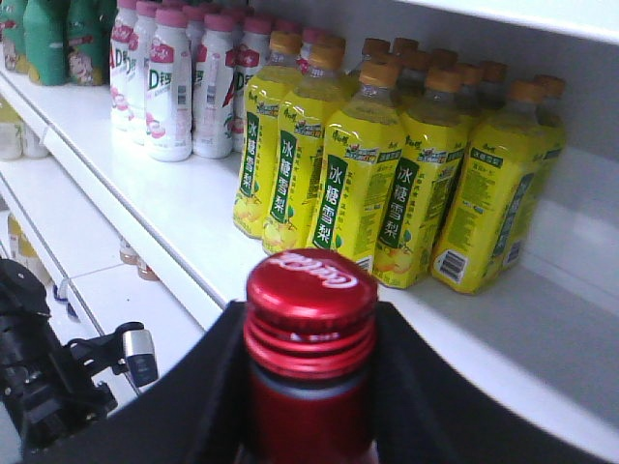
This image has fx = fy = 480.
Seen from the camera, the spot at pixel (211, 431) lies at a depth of 7.9 cm.
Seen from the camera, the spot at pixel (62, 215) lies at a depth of 100.0 cm.
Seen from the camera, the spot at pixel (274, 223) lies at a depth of 49.7 cm.
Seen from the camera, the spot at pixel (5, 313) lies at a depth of 40.2 cm.
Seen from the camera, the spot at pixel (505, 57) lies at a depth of 55.0 cm.
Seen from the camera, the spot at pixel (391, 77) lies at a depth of 39.0 cm.
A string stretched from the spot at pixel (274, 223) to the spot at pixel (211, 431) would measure 41.9 cm.
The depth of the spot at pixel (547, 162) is 49.3 cm.
